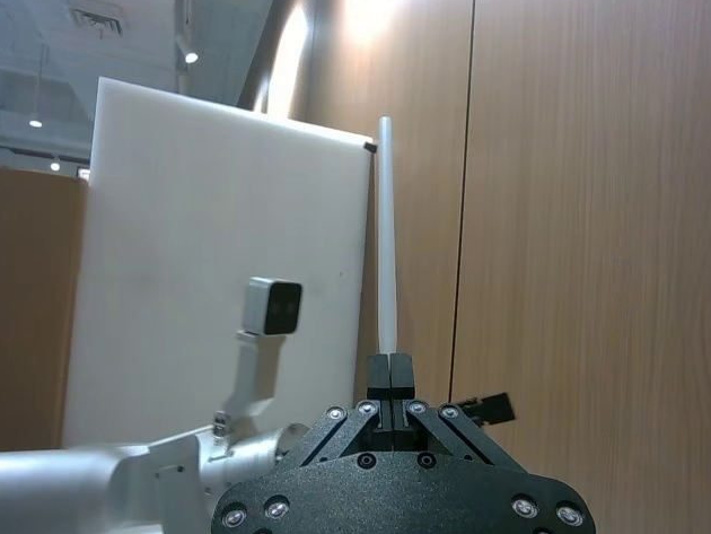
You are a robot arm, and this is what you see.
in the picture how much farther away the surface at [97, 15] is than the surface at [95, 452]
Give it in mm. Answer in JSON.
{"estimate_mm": 2323}
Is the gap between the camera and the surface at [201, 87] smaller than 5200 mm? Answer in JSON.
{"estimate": true}
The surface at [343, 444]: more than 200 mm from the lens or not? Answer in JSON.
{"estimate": false}
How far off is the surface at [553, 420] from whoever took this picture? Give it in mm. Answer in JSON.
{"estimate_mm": 455}
